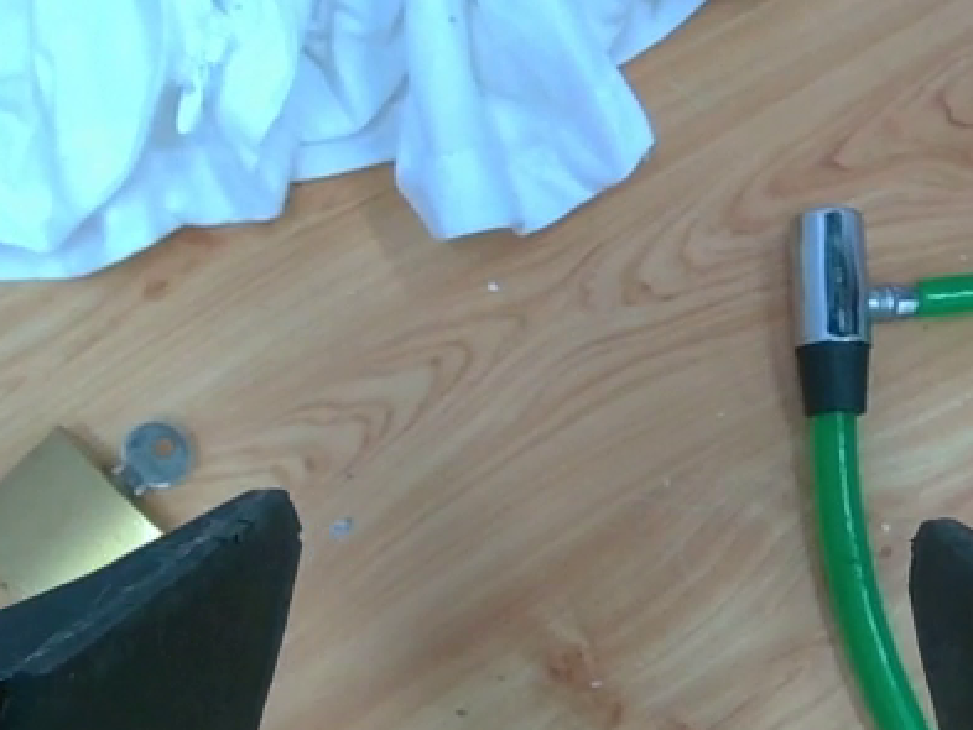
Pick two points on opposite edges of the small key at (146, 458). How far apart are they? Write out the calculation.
Physical span ~ 2.2 cm
Opposite edges: (114, 468), (190, 445)
Span in the image = sqrt((190 - 114)**2 + (468 - 445)**2) = 79 px
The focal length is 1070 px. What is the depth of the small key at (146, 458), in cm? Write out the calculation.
Depth = focal length * physical span / span in the image = 1070 * 2.2 / 79 = 29.8 cm
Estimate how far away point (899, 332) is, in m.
0.316
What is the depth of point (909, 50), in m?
0.338
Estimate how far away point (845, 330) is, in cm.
29.6
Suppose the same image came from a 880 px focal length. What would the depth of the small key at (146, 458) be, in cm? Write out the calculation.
Depth = focal length * physical span / span in the image = 880 * 2.2 / 79 = 24.5 cm
